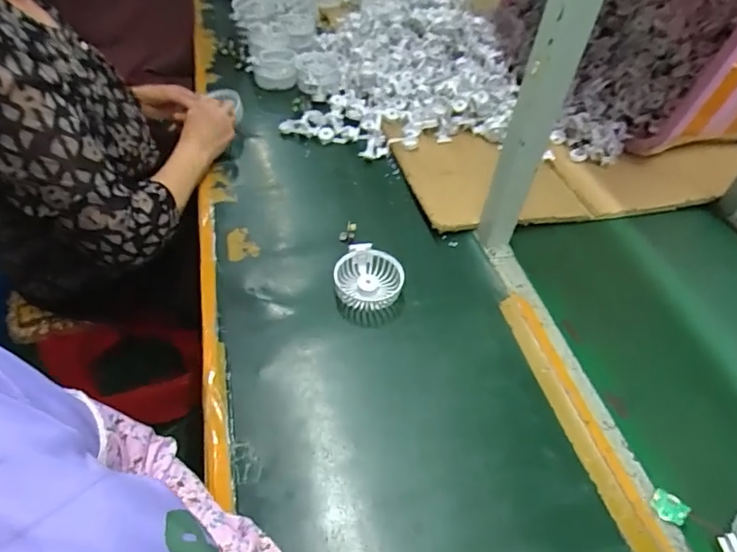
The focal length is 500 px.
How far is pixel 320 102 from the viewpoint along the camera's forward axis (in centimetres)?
93.2

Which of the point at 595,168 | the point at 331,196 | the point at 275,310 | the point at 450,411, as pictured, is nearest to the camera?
the point at 450,411

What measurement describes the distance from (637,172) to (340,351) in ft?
2.041

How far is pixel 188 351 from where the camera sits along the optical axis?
1122mm

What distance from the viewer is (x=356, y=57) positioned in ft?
3.118

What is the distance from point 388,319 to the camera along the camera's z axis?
2.099ft

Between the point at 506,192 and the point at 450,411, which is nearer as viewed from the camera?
the point at 450,411

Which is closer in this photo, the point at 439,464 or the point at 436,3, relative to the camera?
the point at 439,464

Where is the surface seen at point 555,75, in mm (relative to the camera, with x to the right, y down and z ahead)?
(205, -219, 542)

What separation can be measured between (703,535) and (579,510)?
111mm

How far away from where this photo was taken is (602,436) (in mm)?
539

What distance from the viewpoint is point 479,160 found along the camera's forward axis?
79.7cm

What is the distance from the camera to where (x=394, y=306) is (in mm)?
647

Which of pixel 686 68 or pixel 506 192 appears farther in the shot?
pixel 686 68

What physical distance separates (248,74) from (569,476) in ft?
2.814

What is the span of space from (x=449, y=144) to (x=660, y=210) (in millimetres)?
361

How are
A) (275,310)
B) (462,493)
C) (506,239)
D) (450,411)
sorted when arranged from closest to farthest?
(462,493) → (450,411) → (275,310) → (506,239)

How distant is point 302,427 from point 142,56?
0.974 meters

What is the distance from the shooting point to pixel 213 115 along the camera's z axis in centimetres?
75.1

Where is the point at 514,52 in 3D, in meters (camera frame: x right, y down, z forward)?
(0.295, -0.453, 1.004)

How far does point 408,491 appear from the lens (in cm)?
49.0

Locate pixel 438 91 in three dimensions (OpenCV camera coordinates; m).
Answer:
(0.127, -0.334, 0.899)

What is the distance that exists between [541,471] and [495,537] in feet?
0.291
